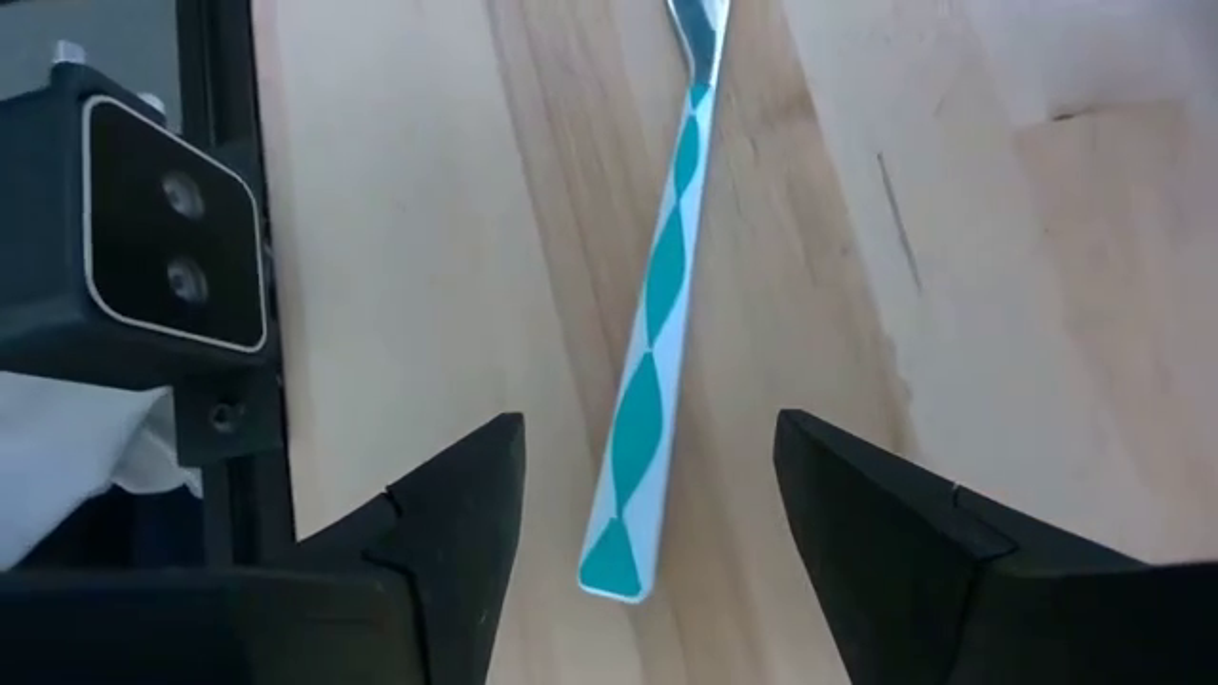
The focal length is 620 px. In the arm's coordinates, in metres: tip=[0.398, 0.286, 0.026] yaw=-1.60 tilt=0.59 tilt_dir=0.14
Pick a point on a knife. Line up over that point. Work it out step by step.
Knife: pixel (655, 362)
Where the gripper would land: (667, 449)
Gap right in the image ≈ -0.003 m
Gap up in the image ≈ 0.018 m
Image right, in the arm's axes = (cos(yaw), sin(yaw)) = (cos(-1.60), sin(-1.60)) = (-0.029, -1.000)
Image up, in the arm's axes = (-sin(yaw), cos(yaw)) = (1.000, -0.029)
Move = gap right * image right + gap up * image up = -0.003 * (-0.029, -1.000) + 0.018 * (1.000, -0.029) = (0.018, 0.002) m
New position = tip + move = (0.398, 0.286) + (0.018, 0.002) = (0.416, 0.288) m
Length of the move = sqrt(0.018^2 + 0.002^2) = 0.018 m
Lined up before moving (within 0.02 m)? 0.018 < 0.02, so yes
